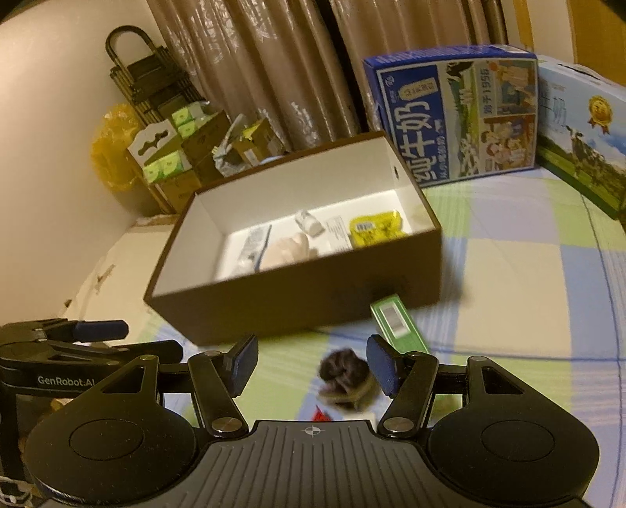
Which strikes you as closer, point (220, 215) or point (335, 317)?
point (335, 317)

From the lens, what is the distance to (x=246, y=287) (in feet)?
0.960

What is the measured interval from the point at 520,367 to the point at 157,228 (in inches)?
62.00

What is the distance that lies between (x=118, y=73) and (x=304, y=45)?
3.709 ft

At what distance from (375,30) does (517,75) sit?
3.601ft

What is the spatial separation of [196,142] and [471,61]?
113.4 cm

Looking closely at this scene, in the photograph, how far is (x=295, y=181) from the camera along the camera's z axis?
0.474 m

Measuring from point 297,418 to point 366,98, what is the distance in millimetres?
1473

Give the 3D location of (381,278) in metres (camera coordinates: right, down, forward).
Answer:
(0.068, 0.007, 0.286)

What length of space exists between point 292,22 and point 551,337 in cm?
157.2

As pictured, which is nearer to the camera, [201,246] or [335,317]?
[335,317]

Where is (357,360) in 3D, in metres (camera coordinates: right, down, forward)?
(0.045, 0.090, 0.281)

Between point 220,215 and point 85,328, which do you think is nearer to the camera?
point 85,328

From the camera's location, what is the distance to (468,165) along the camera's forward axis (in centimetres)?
42.5

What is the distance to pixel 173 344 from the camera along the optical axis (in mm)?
184

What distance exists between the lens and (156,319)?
1.538ft

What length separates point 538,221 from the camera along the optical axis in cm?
34.1

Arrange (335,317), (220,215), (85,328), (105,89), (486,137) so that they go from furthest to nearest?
(105,89)
(220,215)
(486,137)
(335,317)
(85,328)

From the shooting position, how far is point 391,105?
0.363 metres

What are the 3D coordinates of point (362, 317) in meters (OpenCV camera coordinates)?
(0.059, 0.055, 0.341)

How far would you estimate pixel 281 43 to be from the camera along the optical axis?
3.938ft

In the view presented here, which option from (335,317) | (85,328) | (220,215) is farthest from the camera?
(220,215)

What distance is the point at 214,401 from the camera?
6.7 cm
